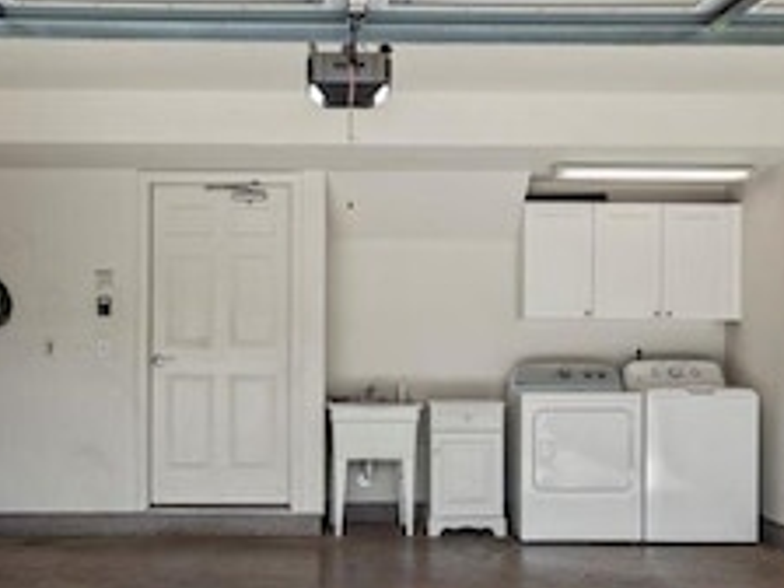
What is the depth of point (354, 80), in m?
3.786
